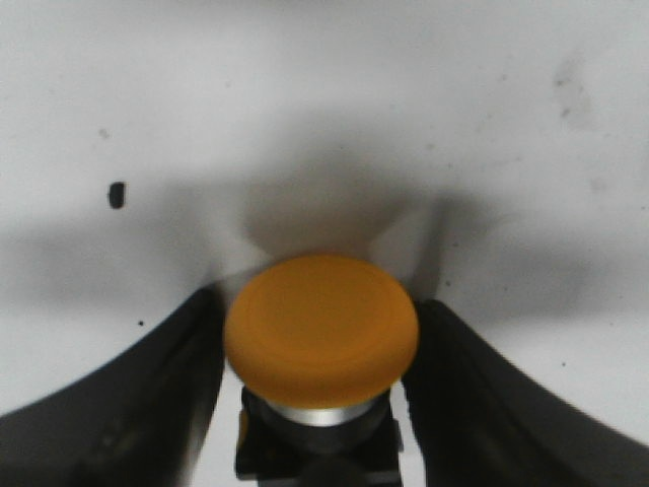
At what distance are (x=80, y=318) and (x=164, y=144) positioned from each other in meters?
0.05

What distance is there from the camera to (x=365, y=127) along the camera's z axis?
10.0cm

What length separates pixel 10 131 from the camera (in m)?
0.10

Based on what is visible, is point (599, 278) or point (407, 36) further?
point (599, 278)

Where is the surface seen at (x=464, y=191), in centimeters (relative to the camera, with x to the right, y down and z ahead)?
(3.0, -0.6, 10.9)

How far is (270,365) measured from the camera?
87 mm

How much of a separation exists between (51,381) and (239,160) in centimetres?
8.0

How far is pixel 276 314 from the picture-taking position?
95 millimetres

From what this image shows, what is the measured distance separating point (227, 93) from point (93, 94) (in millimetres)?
25

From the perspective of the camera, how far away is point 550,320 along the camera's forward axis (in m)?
0.13

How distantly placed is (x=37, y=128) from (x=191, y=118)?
2.9 cm

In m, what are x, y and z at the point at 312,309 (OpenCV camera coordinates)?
(-0.002, 0.017, 0.096)

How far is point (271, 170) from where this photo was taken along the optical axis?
10.3cm

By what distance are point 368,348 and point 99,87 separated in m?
0.07

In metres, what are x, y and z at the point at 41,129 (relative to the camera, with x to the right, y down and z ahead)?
(-0.054, -0.018, 0.096)

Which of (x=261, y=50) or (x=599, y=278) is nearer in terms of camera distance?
(x=261, y=50)

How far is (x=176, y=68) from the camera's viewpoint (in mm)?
92

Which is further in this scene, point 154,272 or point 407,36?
point 154,272

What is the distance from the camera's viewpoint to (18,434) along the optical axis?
64 mm

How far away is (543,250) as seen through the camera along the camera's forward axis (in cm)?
11.8

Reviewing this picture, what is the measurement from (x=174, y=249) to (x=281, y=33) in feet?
0.17
